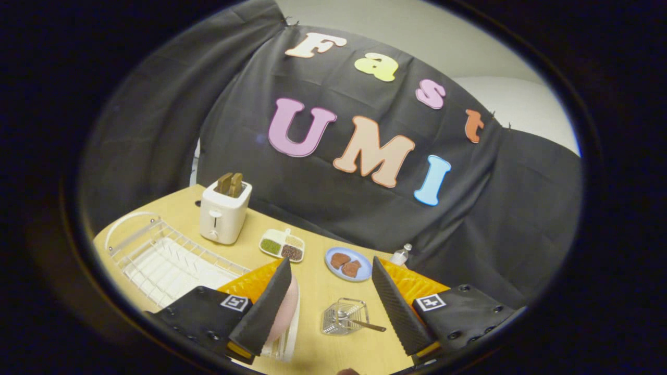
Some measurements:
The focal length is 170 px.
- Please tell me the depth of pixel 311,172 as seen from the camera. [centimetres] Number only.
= 82.0
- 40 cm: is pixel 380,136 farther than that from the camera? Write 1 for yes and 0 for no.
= 1
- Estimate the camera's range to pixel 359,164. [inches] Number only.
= 32.3
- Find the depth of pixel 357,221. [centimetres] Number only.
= 89.5
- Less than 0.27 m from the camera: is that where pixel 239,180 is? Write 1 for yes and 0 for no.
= 0
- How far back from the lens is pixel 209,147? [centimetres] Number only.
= 74.3
